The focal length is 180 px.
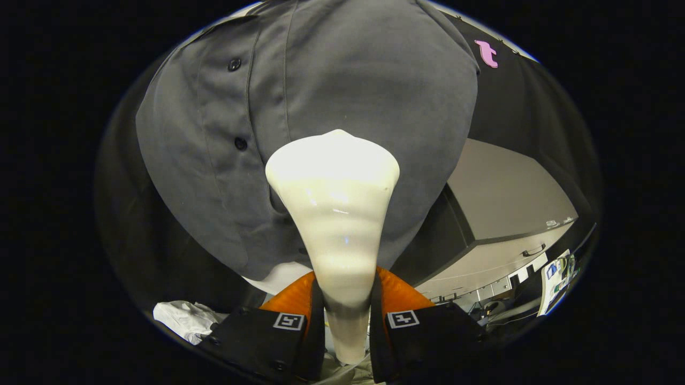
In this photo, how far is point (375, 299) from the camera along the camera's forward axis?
0.090 meters

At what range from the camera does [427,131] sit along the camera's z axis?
0.133 m

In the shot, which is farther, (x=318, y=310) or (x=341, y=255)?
(x=341, y=255)

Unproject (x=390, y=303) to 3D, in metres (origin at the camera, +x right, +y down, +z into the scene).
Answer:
(0.025, 0.070, 0.083)

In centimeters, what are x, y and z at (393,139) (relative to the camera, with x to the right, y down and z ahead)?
(3.9, -5.9, 13.9)

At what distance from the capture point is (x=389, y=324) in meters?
0.059

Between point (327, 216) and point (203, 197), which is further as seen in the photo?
point (203, 197)

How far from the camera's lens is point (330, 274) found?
10.5 cm

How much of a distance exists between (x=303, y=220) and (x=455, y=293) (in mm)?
747

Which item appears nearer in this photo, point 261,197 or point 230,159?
point 230,159

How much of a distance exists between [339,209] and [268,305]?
8.3 cm

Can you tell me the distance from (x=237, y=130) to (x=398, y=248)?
26.9cm

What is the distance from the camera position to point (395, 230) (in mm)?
220

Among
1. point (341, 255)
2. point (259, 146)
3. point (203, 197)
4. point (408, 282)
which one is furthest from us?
point (408, 282)

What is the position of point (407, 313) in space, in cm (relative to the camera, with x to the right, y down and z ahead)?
(2.9, 6.4, 6.4)

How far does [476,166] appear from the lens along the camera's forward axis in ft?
0.777

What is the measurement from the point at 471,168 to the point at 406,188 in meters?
0.156

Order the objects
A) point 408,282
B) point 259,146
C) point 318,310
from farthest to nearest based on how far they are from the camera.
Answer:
1. point 408,282
2. point 259,146
3. point 318,310

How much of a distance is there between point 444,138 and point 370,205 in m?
0.106

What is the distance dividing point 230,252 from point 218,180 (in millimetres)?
162

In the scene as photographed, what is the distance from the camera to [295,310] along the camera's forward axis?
76 mm

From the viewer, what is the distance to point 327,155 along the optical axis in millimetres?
114

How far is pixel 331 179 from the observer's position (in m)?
0.111
